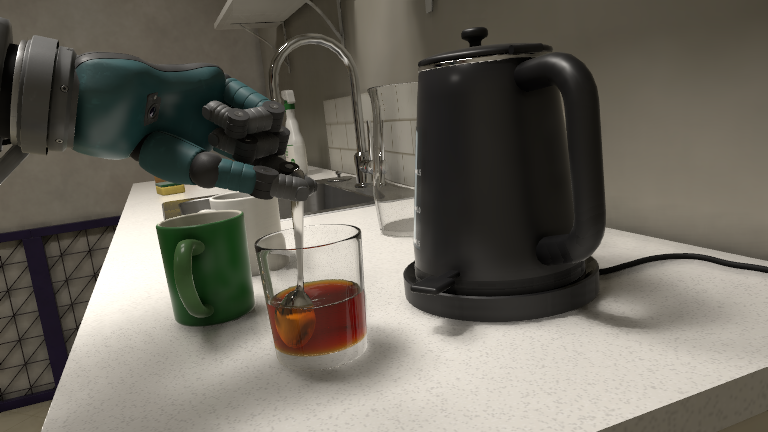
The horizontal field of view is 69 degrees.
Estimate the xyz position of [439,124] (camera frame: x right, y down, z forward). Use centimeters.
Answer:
(4.6, -7.6, 46.9)

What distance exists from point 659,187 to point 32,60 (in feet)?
2.008

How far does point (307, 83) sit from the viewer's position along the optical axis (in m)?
1.952

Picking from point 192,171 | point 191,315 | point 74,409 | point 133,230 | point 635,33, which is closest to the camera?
point 192,171

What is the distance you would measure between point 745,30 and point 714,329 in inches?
11.74

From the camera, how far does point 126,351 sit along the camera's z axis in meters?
0.477

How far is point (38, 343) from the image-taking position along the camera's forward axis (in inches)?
95.17

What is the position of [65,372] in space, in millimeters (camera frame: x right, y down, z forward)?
(-253, 124, 447)

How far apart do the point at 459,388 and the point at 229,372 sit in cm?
17.3

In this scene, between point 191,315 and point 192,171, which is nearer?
point 192,171

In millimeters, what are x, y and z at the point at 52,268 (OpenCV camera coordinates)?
(-1415, 224, 2399)

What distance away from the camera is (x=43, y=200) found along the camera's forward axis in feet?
7.717

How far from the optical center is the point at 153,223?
3.731 ft

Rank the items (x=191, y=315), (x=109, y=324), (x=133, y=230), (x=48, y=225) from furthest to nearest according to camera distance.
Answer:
(x=48, y=225) > (x=133, y=230) > (x=109, y=324) > (x=191, y=315)

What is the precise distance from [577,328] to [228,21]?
73.82 inches

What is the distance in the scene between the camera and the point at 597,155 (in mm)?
392

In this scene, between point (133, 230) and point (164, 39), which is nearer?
point (133, 230)

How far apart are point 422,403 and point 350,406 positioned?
4.5 centimetres

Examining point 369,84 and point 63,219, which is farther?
point 63,219

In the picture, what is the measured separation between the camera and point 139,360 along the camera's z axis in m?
0.456

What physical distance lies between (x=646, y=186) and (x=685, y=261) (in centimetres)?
12.7

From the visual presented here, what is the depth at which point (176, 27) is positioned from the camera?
8.052 feet

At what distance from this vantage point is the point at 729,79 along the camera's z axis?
546 millimetres
